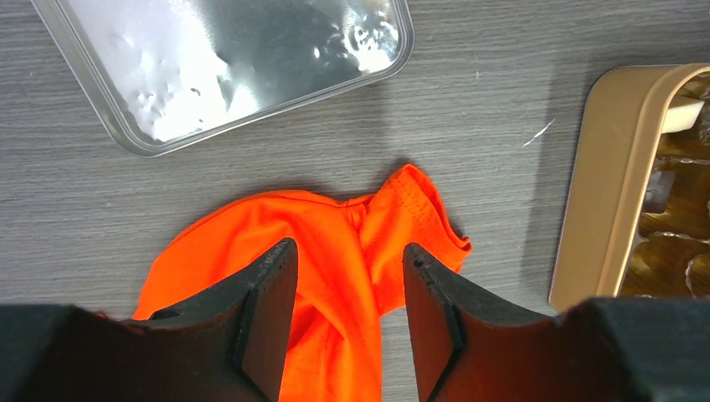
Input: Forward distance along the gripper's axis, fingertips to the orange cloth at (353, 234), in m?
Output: about 0.05 m
